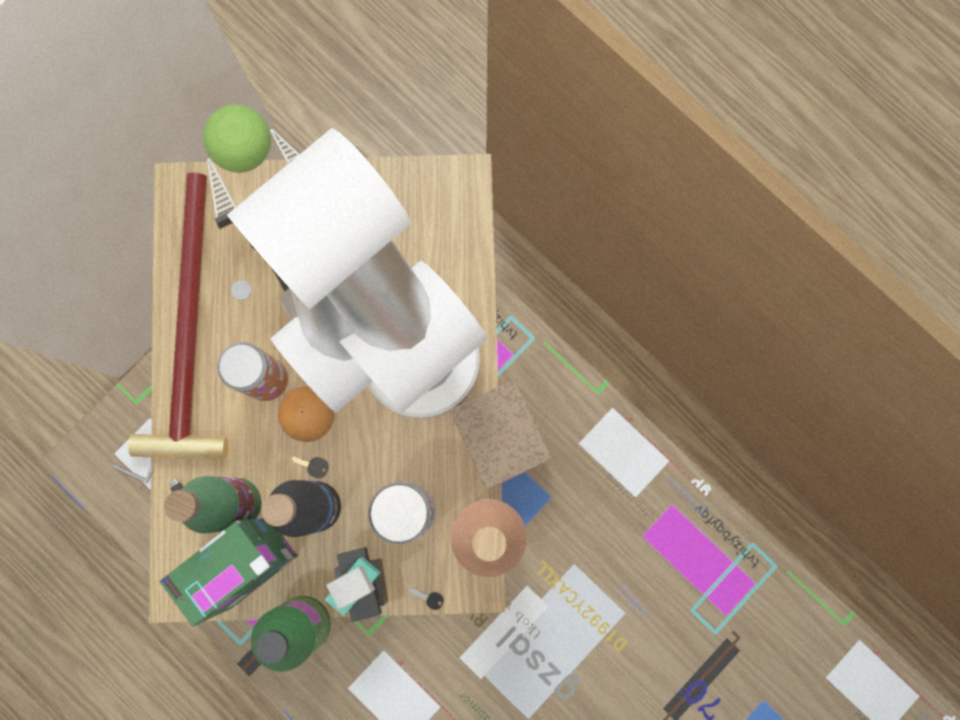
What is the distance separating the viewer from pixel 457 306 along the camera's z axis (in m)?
0.998

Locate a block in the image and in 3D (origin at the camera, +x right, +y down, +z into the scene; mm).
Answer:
[350, 587], at (-134, 236, 1074)

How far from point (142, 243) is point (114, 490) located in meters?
0.646

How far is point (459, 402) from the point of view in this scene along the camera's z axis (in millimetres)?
1205

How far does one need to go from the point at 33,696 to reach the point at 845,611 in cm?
161.0

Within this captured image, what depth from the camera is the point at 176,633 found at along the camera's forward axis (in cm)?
207.4

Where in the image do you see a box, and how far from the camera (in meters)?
[500, 434], 1.155 meters

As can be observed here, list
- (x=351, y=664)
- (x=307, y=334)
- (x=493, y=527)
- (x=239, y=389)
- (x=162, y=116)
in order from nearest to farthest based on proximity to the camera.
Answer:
(x=493, y=527)
(x=307, y=334)
(x=239, y=389)
(x=351, y=664)
(x=162, y=116)

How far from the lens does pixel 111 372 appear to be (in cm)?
208.1

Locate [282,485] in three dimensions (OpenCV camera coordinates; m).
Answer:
(-0.205, 0.130, 1.078)

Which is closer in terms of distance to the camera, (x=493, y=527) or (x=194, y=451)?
(x=493, y=527)

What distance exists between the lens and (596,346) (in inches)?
84.45

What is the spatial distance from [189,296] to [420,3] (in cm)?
124.7

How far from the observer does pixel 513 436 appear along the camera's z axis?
115.4 centimetres

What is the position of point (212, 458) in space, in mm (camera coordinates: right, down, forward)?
(-312, 115, 1211)

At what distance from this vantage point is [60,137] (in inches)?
52.35

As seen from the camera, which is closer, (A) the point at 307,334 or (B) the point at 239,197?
(A) the point at 307,334

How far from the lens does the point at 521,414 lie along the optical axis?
115.7 cm

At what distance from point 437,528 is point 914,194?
1.471m
